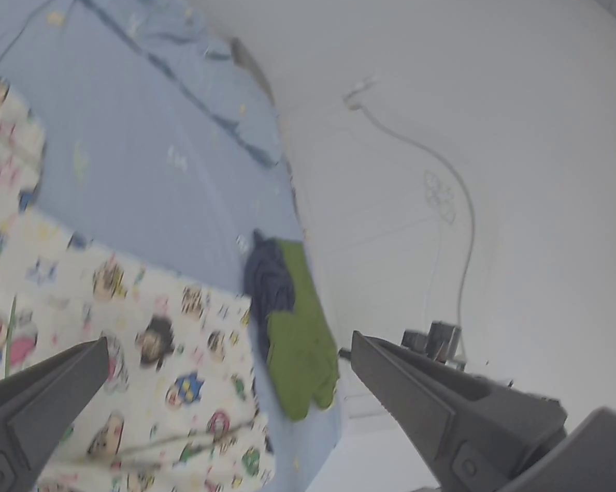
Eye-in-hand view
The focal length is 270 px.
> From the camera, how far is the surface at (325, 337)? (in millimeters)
879 mm
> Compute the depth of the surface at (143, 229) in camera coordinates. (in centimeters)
29.9 cm
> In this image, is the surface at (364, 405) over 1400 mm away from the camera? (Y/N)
N
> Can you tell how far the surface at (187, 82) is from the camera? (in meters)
0.487 m
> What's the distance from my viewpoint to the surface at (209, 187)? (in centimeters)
49.1 cm
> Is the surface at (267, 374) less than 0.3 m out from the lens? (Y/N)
N
